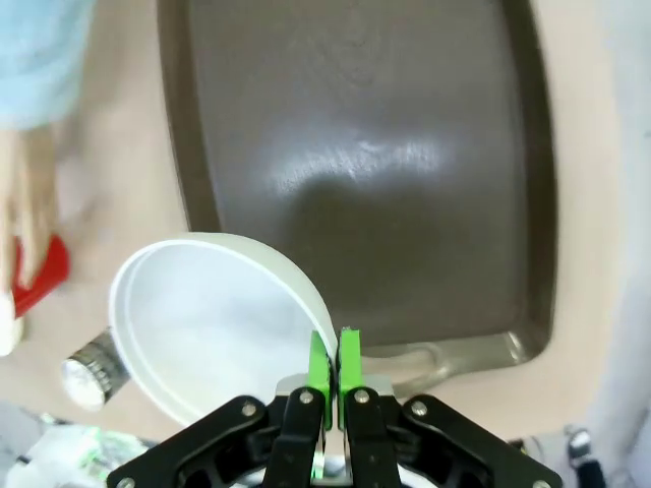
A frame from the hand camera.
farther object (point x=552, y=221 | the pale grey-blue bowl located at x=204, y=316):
point x=552, y=221
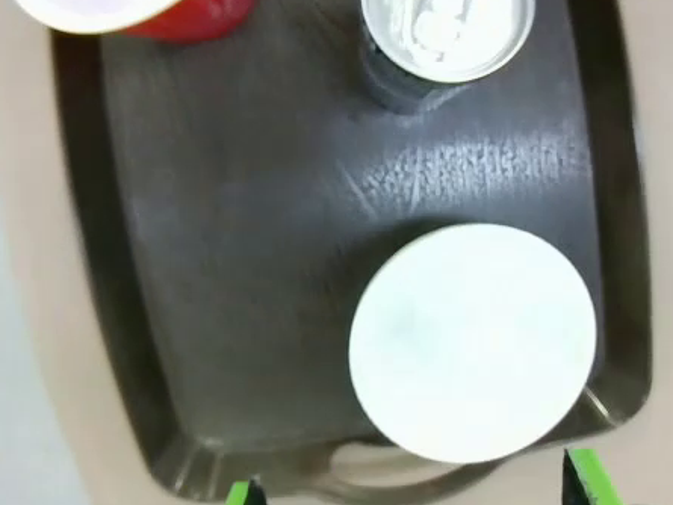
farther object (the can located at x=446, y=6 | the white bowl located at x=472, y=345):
the white bowl
